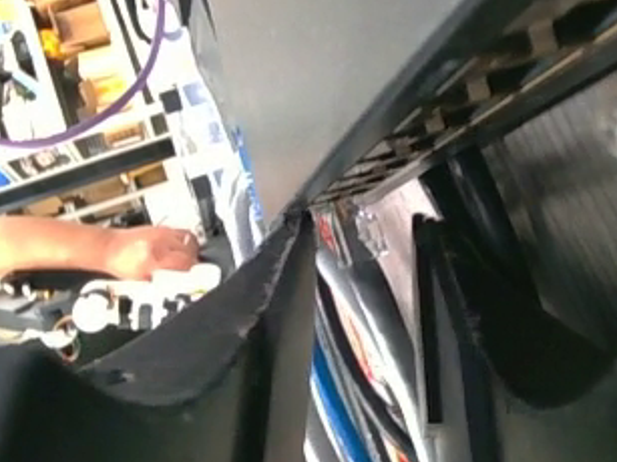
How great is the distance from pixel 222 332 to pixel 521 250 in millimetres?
59

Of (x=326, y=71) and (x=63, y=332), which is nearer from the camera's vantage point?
(x=326, y=71)

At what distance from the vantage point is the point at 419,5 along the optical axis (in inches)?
1.98

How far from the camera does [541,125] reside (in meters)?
0.107

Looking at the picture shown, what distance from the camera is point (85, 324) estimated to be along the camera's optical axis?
1.003m

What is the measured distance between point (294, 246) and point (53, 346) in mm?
948

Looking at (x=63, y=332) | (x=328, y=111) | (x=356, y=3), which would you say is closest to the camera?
(x=356, y=3)

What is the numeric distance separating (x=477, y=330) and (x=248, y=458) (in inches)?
1.26

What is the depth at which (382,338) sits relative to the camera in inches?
7.55

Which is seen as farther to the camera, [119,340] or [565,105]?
[119,340]

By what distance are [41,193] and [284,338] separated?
360.6cm

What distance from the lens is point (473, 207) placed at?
0.423 ft

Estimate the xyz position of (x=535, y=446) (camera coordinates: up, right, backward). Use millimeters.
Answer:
(-13, 14, -48)

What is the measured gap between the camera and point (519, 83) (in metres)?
0.071

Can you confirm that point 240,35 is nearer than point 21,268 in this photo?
Yes

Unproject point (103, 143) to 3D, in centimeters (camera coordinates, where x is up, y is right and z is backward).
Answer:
(40.0, -91.5, -362.0)

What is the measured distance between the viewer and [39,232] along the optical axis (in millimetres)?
1074

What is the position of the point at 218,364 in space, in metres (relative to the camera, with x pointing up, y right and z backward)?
(-0.013, -0.008, -0.078)

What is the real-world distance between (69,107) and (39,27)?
35.8cm

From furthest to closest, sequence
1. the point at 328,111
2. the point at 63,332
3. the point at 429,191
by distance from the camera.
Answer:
the point at 63,332, the point at 429,191, the point at 328,111

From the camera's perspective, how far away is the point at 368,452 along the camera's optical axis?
22.7cm

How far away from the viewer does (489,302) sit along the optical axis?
9.7 centimetres

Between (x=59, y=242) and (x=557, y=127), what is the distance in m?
1.023
